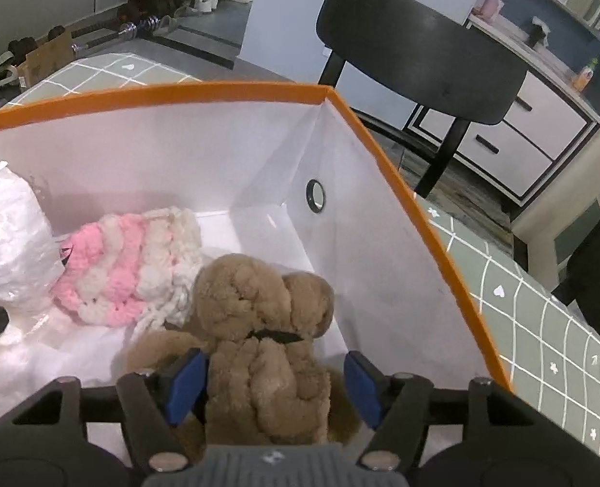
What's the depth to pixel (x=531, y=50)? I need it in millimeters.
Maybe 1403 millimeters.

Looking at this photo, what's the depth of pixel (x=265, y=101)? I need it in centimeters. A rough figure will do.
Estimated at 20 centimeters.

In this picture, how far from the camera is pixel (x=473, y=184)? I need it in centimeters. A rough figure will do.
181 centimeters from the camera.

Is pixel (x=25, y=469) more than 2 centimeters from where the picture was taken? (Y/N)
Y

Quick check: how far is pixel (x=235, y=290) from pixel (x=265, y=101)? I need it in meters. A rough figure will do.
I get 0.11 meters.

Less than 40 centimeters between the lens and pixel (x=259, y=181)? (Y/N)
Y

